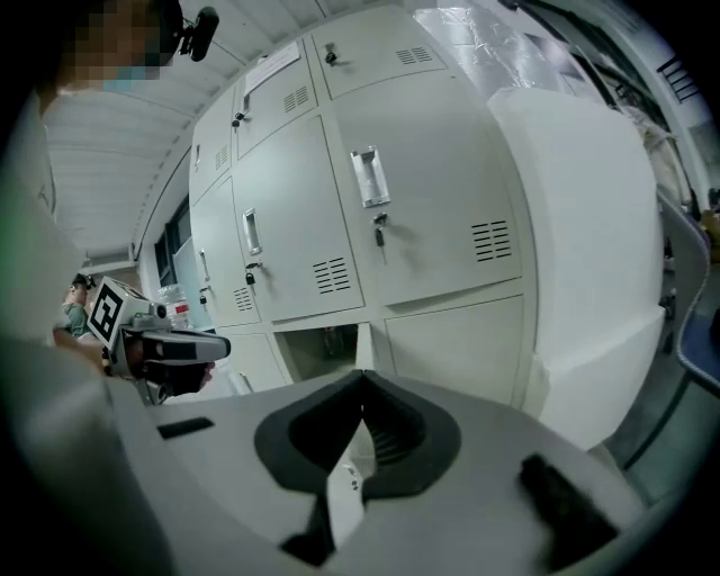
The distance of the surface at (450, 269) from the surface at (432, 374) is about 21.0 cm.
Looking through the camera, the surface at (384, 151) is about 24.0 cm away.
As the crow flies, the surface at (370, 163) to the surface at (384, 151) is 3.3 cm.
